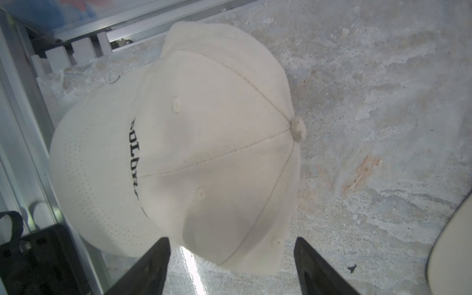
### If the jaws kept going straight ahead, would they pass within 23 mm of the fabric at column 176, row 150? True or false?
false

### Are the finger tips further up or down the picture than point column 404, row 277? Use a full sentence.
The finger tips are further up in the picture.

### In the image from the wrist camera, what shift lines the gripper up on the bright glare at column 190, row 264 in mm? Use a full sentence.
To center the bright glare at column 190, row 264 on the tool axis, the gripper moves 47 mm to the left and 104 mm down.

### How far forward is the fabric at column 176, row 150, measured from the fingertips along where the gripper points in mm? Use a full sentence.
Along where the gripper points, the separation between its tips and the fabric at column 176, row 150 is 32 mm.

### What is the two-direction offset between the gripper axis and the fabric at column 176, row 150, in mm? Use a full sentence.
To line the gripper up with the fabric at column 176, row 150 in its own frame, it should move 36 mm to the left and 40 mm up.

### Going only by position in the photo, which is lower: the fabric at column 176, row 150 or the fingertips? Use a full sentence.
The fingertips are lower in the photo.

